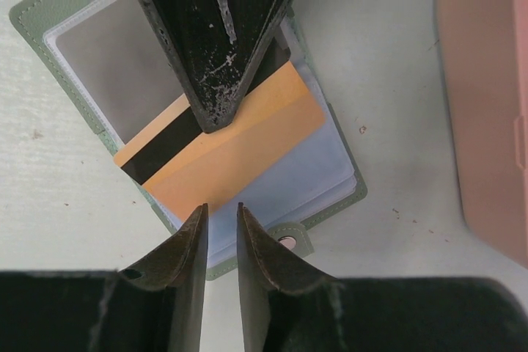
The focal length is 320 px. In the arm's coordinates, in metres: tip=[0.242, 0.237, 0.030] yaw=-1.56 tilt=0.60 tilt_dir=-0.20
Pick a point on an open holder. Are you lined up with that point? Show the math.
Open holder: pixel (307, 184)
Spot straight below the gripper: (219, 206)
Offset right in the image ≈ 0.044 m
Offset up in the image ≈ 0.010 m
Image right, in the arm's axes = (cos(yaw), sin(yaw)) = (cos(-1.56), sin(-1.56)) = (0.011, -1.000)
Image up, in the arm's axes = (-sin(yaw), cos(yaw)) = (1.000, 0.011)
Move = offset right * image right + offset up * image up = 0.044 * (0.011, -1.000) + 0.010 * (1.000, 0.011) = (0.010, -0.044) m
Target = tip + move = (0.242, 0.237) + (0.010, -0.044) = (0.252, 0.193) m
Distance to move = sqrt(0.010^2 + (-0.044)^2) = 0.045 m
Lined up (within 0.02 m)? 0.045 >= 0.02, so no
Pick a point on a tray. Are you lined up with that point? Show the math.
Tray: pixel (491, 110)
Spot straight below the gripper: (219, 206)
Offset right in the image ≈ 0.118 m
Offset up in the image ≈ 0.048 m
Image right, in the arm's axes = (cos(yaw), sin(yaw)) = (cos(-1.56), sin(-1.56)) = (0.011, -1.000)
Image up, in the arm's axes = (-sin(yaw), cos(yaw)) = (1.000, 0.011)
Move = offset right * image right + offset up * image up = 0.118 * (0.011, -1.000) + 0.048 * (1.000, 0.011) = (0.049, -0.117) m
Target = tip + move = (0.242, 0.237) + (0.049, -0.117) = (0.291, 0.120) m
Distance to move = sqrt(0.049^2 + (-0.117)^2) = 0.127 m
Lined up (within 0.02 m)? 0.127 >= 0.02, so no
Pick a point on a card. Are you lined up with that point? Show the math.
Card: pixel (242, 158)
Spot straight below the gripper: (219, 206)
Offset right in the image ≈ 0.009 m
Offset up in the image ≈ 0.025 m
Image right, in the arm's axes = (cos(yaw), sin(yaw)) = (cos(-1.56), sin(-1.56)) = (0.011, -1.000)
Image up, in the arm's axes = (-sin(yaw), cos(yaw)) = (1.000, 0.011)
Move = offset right * image right + offset up * image up = 0.009 * (0.011, -1.000) + 0.025 * (1.000, 0.011) = (0.025, -0.009) m
Target = tip + move = (0.242, 0.237) + (0.025, -0.009) = (0.267, 0.228) m
Distance to move = sqrt(0.025^2 + (-0.009)^2) = 0.027 m
Lined up (within 0.02 m)? 0.027 >= 0.02, so no
